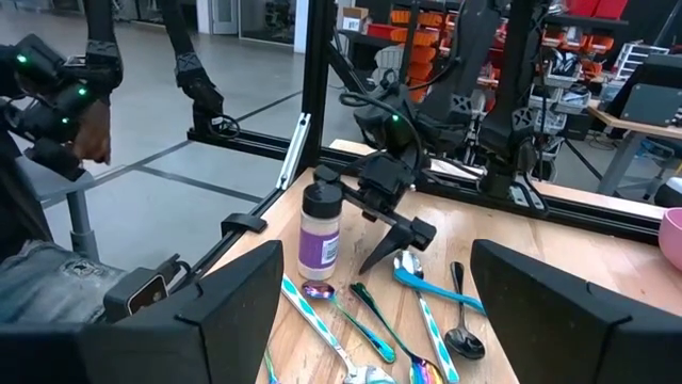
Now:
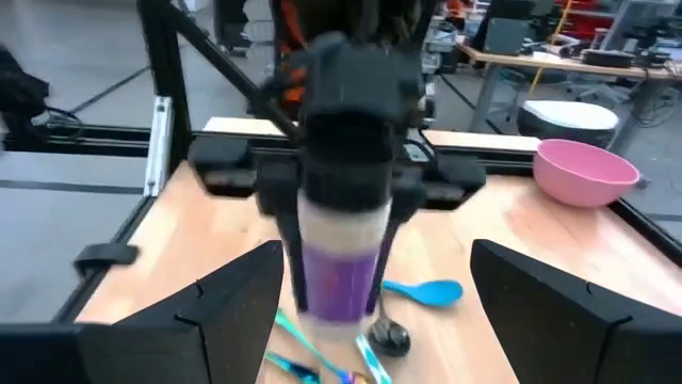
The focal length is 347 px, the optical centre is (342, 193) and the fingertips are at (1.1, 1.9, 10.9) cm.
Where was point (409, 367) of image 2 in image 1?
[479, 372]
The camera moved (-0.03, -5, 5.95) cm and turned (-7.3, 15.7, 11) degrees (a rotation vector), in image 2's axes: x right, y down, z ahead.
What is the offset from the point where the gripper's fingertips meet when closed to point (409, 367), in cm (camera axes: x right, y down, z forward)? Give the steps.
In image 1: (479, 372)
Lens distortion: small
With the camera's turn undone = (479, 372) rotated by (7.3, -15.7, -11) degrees = (397, 292)
Shift in y = 292 − 367 = -75 px
Pixels from centre = 292 − 193 = 99 px
Depth = (focal length × move down − pixels from centre × move ahead) / shift = (347 × (-5) − 99 × 5.95) / (-75) = (-1735 − 589.05) / (-75) = -2324.05 / (-75) = 31.0 cm
Right of the camera = (x − centre x) × depth / focal length = (409 − 342) × 31.0 / 347 = 6.0 cm
Down from the camera = (y − centre y) × depth / focal length = (367 − 193) × 31.0 / 347 = 15.5 cm
Offset = (right, down, depth) − fingertips = (6.0, 15.5, 31.0) − (1.1, 1.9, 10.9) = (4.9, 13.6, 20.1) cm
Between the fingers? no
